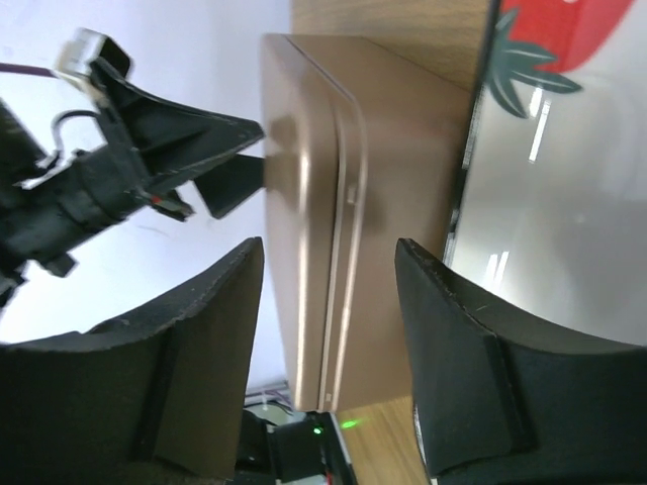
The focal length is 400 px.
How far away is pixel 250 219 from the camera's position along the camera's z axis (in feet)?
2.185

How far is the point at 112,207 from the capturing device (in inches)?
11.84

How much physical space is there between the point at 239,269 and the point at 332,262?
0.062 meters

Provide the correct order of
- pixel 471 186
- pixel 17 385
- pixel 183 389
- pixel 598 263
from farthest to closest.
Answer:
pixel 471 186 → pixel 598 263 → pixel 183 389 → pixel 17 385

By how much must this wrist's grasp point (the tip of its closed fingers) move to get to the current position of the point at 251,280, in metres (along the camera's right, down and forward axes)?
(-0.024, -0.005, -0.021)

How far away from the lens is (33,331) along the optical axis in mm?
664

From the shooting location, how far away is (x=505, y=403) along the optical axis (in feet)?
0.197

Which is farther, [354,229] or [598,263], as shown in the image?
[354,229]

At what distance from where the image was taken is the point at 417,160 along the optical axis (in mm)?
156

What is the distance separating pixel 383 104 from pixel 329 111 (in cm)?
2.3

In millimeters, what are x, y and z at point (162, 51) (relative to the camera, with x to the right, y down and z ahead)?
(-235, -275, 555)

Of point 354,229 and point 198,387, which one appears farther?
point 354,229

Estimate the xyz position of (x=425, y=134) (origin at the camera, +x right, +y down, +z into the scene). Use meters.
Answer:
(0.038, -0.043, 0.154)

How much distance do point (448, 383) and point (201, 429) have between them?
5.2 centimetres

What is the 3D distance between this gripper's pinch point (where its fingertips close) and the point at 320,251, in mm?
22

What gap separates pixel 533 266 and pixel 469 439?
79mm

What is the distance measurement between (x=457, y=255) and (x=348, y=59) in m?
0.127

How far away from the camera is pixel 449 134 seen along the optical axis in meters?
0.156

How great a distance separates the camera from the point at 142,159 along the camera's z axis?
0.266 meters

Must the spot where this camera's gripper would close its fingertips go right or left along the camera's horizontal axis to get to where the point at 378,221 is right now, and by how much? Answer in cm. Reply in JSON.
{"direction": "right", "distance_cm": 2.2}

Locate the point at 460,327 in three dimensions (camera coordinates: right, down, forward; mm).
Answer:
(28, 17, 82)

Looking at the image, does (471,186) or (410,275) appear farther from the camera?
(471,186)

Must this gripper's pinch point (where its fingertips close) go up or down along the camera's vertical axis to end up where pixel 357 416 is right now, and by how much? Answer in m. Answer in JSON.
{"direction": "down", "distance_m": 0.129}

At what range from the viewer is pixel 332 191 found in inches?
6.04

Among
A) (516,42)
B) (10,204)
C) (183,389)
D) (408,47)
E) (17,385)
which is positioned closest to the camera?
(17,385)

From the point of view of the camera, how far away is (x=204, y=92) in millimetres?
587
